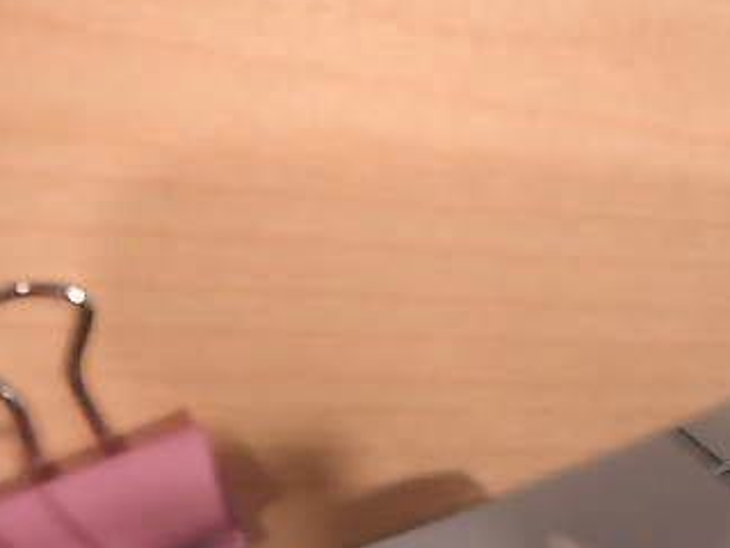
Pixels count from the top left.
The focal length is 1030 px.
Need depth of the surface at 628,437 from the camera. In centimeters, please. 12.5 centimeters.
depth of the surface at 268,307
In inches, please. 4.1 inches.
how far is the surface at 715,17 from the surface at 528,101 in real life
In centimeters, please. 2.1 centimeters.
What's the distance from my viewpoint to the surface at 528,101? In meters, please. 0.101 meters.
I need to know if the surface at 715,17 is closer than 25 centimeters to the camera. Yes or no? Yes.
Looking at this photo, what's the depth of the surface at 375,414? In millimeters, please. 113 millimeters.
